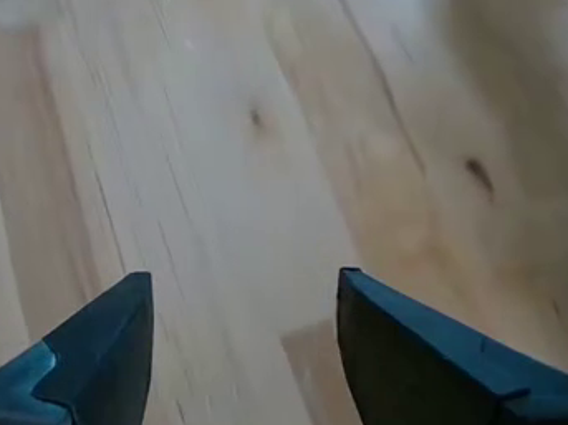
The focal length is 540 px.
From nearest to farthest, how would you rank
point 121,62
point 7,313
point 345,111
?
point 7,313 < point 121,62 < point 345,111

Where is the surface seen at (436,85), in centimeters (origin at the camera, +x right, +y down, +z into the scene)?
(7.1, -6.1, 26.8)

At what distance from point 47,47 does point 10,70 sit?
0.019 meters

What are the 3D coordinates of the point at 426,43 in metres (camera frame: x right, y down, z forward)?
(0.068, -0.083, 0.276)

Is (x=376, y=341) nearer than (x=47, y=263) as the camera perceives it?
Yes

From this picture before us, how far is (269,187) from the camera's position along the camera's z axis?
0.736 ft

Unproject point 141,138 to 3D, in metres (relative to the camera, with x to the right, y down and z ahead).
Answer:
(-0.059, -0.031, 0.215)

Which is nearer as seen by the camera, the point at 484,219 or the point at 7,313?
the point at 7,313

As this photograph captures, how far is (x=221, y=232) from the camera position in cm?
21.2

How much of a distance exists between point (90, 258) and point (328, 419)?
4.13 inches

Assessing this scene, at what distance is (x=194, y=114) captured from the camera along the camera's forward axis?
0.742 ft

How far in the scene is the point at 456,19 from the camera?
288 mm

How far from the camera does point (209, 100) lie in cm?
23.1

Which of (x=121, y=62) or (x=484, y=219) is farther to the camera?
(x=484, y=219)

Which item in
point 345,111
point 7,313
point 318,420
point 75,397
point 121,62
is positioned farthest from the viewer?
point 345,111

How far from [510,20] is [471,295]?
15.4 centimetres

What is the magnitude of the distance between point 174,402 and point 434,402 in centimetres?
13.2

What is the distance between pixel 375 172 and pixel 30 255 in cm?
14.7

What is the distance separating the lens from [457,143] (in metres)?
0.260

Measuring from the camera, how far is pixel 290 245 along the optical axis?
21.8 centimetres

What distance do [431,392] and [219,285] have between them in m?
0.137

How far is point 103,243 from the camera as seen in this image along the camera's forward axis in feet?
0.644

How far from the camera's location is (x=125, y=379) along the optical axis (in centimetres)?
7.8
